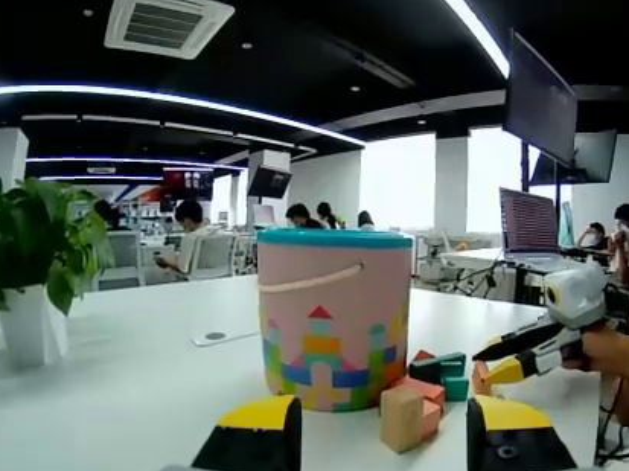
Given 200 cm, is point [253, 23] nearer the camera than that?
No.

For point [276, 130] and point [252, 41], whose distance to the camera is larger?
point [276, 130]

So how far away from us is point [436, 121] in this picture, in centimeters?
478

